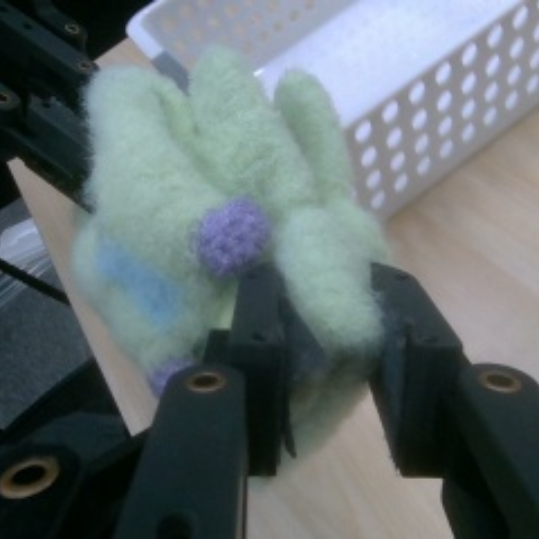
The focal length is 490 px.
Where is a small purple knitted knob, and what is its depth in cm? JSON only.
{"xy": [234, 236], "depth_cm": 8.4}
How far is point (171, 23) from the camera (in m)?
0.33
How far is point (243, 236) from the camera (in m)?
0.09
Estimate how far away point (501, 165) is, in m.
0.26
